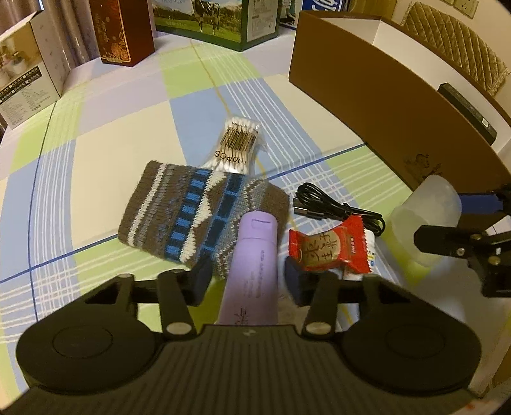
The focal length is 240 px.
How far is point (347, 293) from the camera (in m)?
0.088
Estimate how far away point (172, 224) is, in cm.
19.1
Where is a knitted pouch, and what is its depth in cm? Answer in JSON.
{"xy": [197, 214], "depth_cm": 19.4}
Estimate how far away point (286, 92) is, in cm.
31.6
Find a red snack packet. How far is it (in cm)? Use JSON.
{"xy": [328, 252], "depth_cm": 17.2}
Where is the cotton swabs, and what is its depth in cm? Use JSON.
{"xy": [235, 147], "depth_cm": 22.9}
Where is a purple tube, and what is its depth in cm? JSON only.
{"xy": [252, 271], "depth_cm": 14.8}
